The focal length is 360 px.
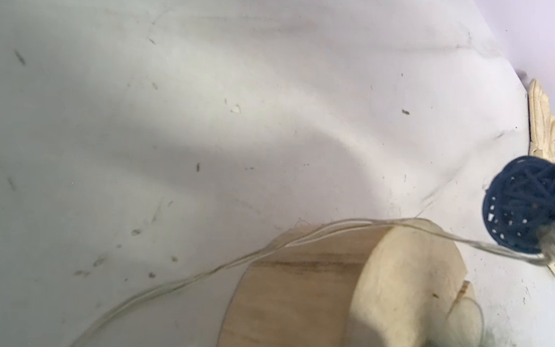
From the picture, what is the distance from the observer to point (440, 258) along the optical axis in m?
0.12

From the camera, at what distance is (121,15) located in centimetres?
11.0

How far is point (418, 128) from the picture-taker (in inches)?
8.76

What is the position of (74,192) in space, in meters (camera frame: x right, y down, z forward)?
(-0.049, 0.005, 0.096)

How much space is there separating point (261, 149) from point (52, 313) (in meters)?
0.08

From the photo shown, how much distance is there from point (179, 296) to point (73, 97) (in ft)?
0.19

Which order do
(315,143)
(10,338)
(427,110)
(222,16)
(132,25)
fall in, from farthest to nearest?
(427,110)
(315,143)
(222,16)
(132,25)
(10,338)

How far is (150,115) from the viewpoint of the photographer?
111mm

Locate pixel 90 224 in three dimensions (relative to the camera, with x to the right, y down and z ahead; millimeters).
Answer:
(-46, 12, 97)

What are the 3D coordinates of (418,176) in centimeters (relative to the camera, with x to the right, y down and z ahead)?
(8.9, 0.2, 21.4)

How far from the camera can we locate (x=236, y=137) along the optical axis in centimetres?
13.0

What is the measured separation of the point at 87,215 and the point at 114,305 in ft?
0.07

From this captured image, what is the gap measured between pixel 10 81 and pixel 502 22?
490 millimetres

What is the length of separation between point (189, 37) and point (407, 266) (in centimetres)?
9.8

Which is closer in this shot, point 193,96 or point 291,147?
point 193,96

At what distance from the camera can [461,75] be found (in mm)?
287

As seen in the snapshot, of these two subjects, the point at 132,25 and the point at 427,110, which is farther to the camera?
the point at 427,110

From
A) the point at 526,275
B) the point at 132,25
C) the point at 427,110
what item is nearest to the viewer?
the point at 132,25

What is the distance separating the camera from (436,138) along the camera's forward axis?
0.784ft

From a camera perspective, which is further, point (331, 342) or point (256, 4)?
point (256, 4)

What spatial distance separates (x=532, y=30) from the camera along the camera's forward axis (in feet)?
1.36

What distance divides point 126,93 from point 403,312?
0.325ft

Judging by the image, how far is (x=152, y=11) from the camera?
116mm
